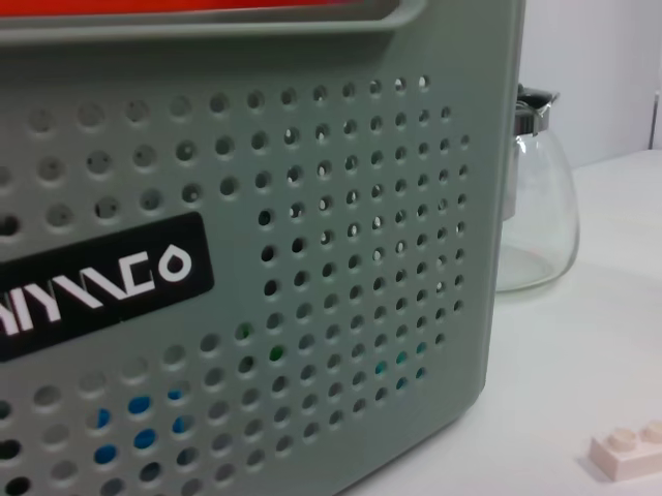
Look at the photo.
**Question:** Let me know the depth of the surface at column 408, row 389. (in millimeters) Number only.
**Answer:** 229

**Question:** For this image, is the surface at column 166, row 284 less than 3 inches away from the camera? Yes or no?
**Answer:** No.

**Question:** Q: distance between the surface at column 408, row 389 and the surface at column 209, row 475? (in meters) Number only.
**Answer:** 0.080

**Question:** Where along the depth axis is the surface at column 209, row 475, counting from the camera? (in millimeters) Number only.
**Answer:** 182

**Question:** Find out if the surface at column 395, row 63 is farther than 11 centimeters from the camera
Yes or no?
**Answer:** Yes.

